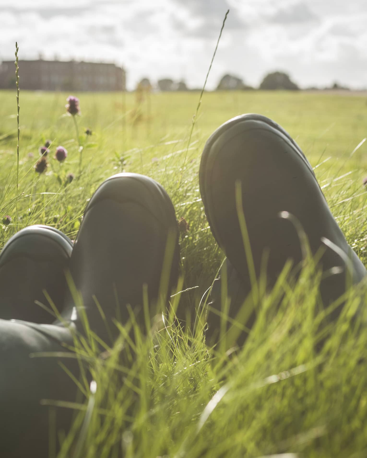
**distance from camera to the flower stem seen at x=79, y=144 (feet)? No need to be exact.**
4 ft.

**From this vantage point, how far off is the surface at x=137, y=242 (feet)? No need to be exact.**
4 ft.

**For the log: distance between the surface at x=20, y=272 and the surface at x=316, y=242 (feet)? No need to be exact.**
2 ft.

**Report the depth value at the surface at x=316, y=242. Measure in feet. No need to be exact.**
4 ft.

